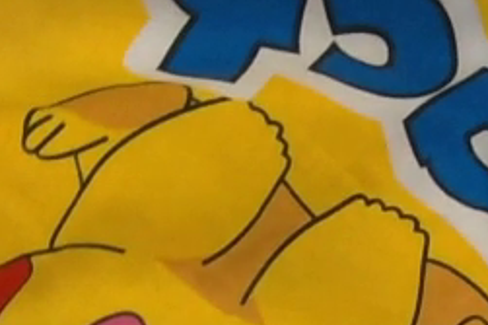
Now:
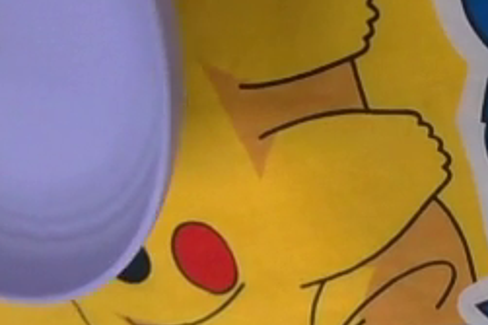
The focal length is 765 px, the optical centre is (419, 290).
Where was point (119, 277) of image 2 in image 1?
out of view
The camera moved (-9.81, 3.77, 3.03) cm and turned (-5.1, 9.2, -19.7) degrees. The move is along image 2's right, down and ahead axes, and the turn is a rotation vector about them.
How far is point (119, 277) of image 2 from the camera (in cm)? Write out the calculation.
Match in image 1: out of view, so can't triangulate
Estimated depth ≈ 34.8 cm
